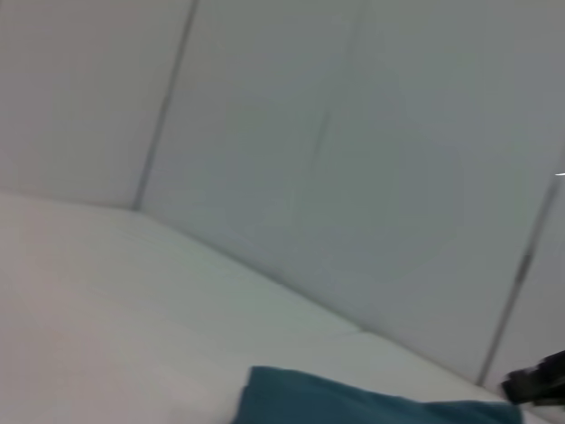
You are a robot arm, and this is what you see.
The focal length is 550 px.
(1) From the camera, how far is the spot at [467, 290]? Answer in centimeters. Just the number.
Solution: 82.5
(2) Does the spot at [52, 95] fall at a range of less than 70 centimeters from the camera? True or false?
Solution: false
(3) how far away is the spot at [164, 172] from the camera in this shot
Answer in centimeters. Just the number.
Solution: 119.7
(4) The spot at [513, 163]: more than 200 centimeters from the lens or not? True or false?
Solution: false
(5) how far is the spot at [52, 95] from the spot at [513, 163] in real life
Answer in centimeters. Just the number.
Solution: 78.2
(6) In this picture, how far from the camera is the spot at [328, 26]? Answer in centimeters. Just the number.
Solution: 101.2
